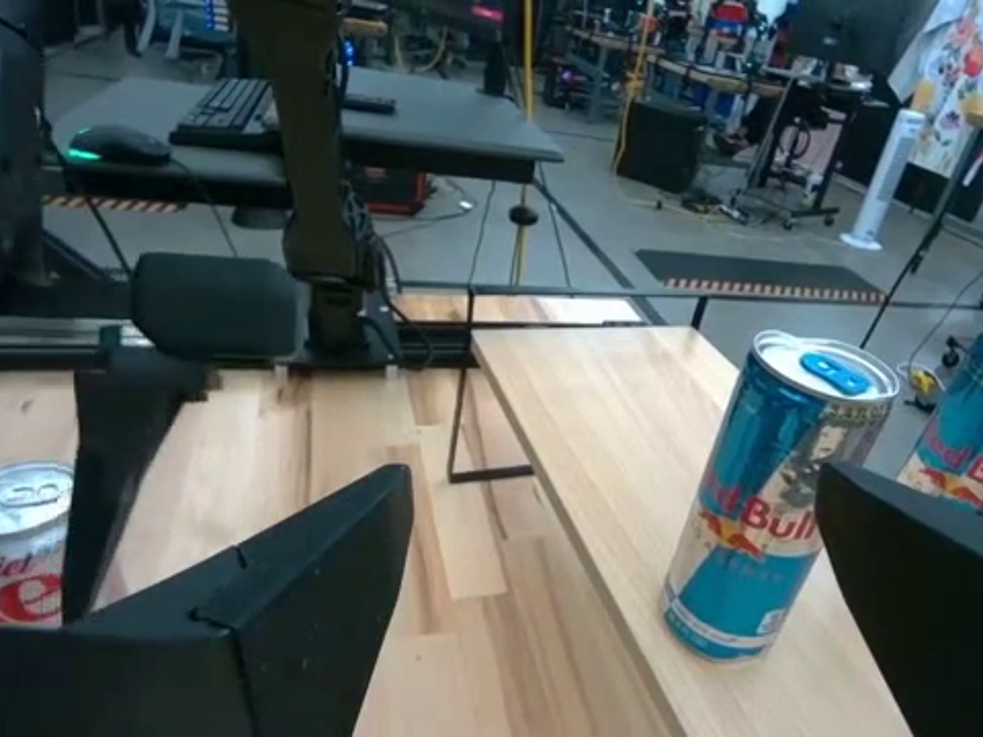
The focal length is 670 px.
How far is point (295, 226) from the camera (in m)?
0.576
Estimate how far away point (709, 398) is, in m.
0.474
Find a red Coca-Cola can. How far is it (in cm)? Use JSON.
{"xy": [7, 510], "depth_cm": 31.3}
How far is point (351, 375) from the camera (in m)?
0.680
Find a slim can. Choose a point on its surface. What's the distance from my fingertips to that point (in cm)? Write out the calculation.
Where the fingertips would meet: at (623, 486), depth: about 10.9 cm
Slim can: at (818, 387), depth: about 22.1 cm
Forward = object depth - fingertip depth = 22.1 - 10.9 = 11.2 cm
Right of the fingertips: about 7.6 cm
Down from the fingertips: about -1.4 cm
Total distance = sqrt(forward^2 + right^2 + down^2) = sqrt(11.2^2 + 7.6^2 + (-1.4)^2) = 13.6 cm
